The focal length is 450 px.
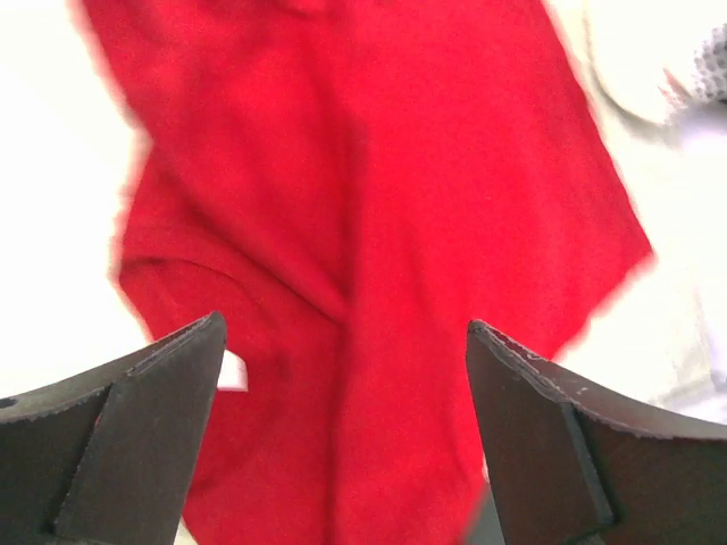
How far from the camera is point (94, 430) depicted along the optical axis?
79 mm

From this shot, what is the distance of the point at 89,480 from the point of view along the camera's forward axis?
0.253 feet

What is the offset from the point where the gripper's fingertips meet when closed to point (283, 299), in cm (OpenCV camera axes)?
(-5.0, -0.1, 16.8)

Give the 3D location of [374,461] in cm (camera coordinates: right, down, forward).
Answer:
(1.0, 14.5, 34.5)

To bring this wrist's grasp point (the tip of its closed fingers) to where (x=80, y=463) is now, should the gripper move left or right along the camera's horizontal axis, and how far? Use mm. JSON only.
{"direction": "left", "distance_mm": 42}

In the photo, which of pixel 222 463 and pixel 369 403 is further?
pixel 369 403

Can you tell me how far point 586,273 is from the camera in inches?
19.58

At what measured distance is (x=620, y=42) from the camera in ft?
1.672

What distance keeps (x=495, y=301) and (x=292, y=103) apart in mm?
253

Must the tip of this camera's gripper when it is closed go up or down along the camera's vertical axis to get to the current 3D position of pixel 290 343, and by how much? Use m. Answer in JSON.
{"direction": "down", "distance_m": 0.031}

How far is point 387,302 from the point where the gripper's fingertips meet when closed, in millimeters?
211

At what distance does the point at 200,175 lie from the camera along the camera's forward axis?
29.5 cm

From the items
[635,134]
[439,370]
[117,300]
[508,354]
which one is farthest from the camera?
[635,134]

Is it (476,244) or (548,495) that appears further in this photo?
(476,244)

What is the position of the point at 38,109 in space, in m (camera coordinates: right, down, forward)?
(-0.189, -0.097, 0.256)

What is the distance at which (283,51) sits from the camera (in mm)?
327

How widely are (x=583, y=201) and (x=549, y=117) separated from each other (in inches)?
4.05

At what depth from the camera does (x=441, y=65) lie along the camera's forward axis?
0.411 m

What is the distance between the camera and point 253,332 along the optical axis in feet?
1.003

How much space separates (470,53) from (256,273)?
1.010 ft

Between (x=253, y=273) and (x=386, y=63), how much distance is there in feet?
0.705

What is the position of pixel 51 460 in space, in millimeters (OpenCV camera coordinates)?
(-48, 29, 68)

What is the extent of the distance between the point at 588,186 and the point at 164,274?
1.526 ft

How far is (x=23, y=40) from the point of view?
0.837 feet

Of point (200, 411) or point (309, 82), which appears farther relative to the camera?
point (309, 82)

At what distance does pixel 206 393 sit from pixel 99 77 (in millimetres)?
241

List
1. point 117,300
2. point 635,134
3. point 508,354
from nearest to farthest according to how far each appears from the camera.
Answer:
point 508,354 → point 117,300 → point 635,134
